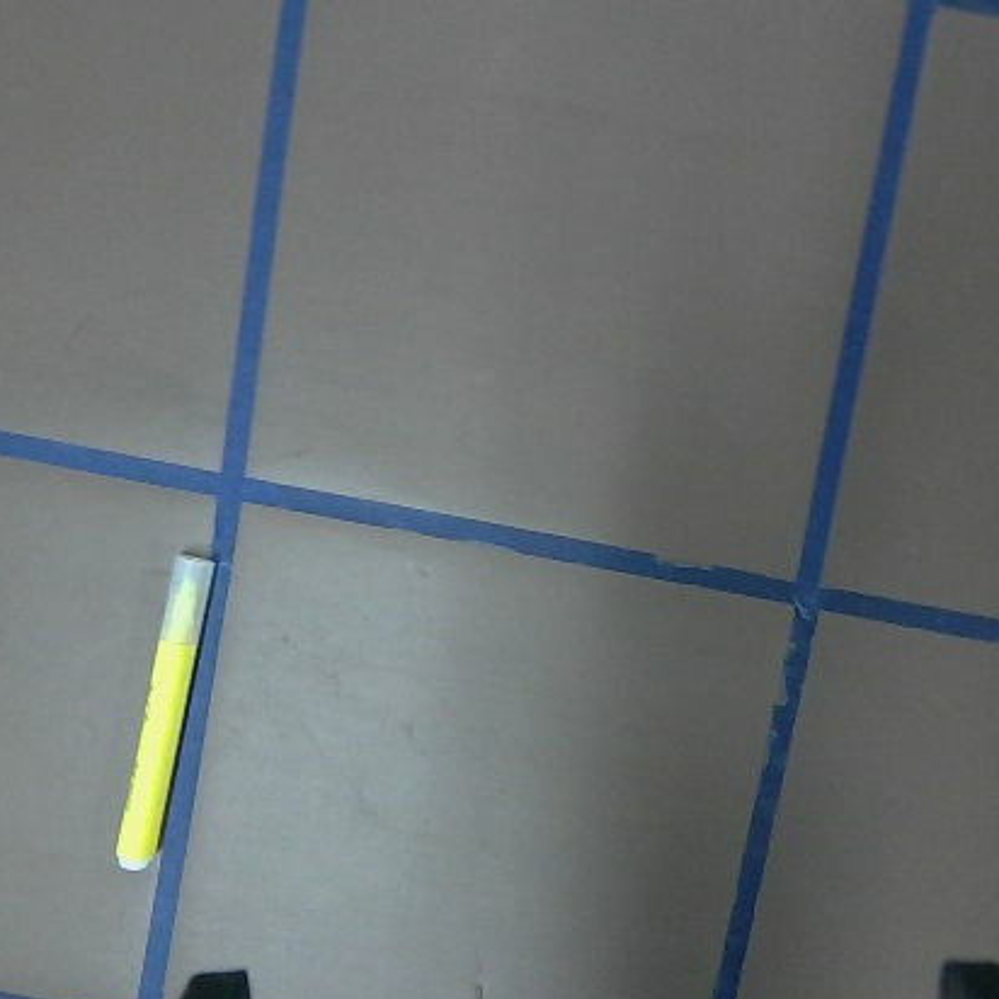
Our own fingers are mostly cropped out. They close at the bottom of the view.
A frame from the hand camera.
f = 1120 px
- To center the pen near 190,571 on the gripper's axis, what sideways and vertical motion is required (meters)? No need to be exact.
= left 0.14 / up 0.03
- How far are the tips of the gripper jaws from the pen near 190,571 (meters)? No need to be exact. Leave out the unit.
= 0.34
